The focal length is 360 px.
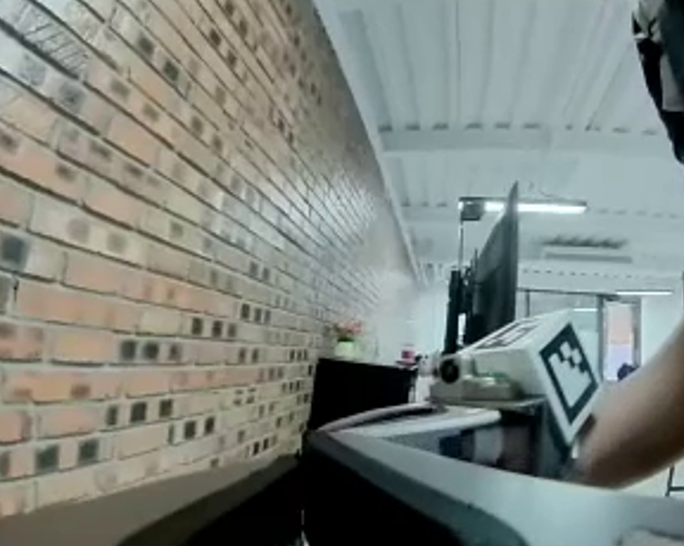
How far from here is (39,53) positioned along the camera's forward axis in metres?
0.35

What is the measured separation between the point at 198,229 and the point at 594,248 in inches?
176.50

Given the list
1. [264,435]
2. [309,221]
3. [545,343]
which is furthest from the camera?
[309,221]

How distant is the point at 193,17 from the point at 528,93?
2.47 m

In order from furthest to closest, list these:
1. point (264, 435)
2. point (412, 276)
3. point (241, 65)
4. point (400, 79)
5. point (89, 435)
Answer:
point (412, 276) → point (400, 79) → point (264, 435) → point (241, 65) → point (89, 435)

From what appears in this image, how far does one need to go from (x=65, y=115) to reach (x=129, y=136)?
0.13 m

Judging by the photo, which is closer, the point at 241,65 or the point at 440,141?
the point at 241,65

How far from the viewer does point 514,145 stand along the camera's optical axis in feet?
9.03

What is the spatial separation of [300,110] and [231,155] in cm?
49.8

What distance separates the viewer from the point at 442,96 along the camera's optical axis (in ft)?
8.08

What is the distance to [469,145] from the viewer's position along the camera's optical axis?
2.83 meters

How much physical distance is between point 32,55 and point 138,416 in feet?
2.14

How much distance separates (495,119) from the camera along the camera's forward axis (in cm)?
266.9

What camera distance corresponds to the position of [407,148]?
2.91 metres

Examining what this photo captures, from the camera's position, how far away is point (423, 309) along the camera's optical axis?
3.78 metres

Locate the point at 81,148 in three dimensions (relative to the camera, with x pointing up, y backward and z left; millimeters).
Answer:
(195, -456, 402)

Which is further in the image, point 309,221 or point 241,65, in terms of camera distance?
point 309,221

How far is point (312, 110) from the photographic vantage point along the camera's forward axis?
4.383 ft

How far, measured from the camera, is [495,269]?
4.165ft

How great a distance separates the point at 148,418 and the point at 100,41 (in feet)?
2.33

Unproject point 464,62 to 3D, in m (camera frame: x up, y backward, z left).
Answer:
(1.369, -2.107, -0.823)

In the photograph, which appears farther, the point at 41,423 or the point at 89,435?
the point at 89,435

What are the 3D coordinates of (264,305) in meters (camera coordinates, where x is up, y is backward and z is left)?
(-0.101, -1.093, 0.239)
